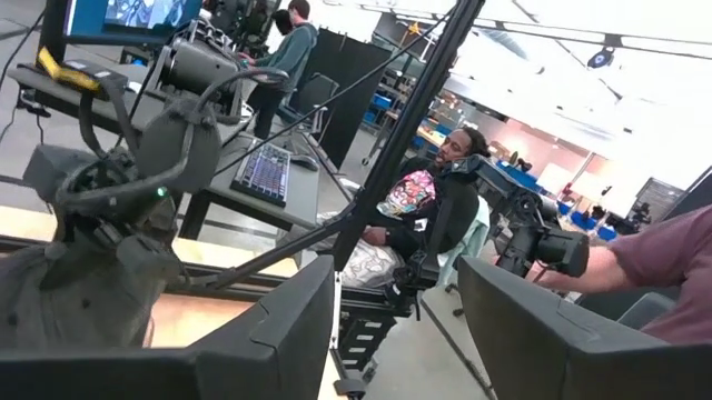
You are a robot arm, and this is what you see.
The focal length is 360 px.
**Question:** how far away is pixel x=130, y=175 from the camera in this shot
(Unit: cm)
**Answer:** Pixel x=130, y=175 is at a depth of 31.9 cm.

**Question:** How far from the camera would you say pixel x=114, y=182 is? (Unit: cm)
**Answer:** From the viewpoint of this photo, pixel x=114, y=182 is 30.5 cm away.

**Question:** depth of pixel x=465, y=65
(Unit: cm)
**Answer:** The estimated depth of pixel x=465, y=65 from the camera is 530.6 cm.

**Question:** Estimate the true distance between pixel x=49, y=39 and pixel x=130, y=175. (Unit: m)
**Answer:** The Euclidean distance from pixel x=49, y=39 to pixel x=130, y=175 measures 0.773 m.

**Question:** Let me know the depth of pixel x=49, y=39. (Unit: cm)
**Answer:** From the viewpoint of this photo, pixel x=49, y=39 is 80.4 cm away.

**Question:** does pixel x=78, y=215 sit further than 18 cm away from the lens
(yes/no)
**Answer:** yes

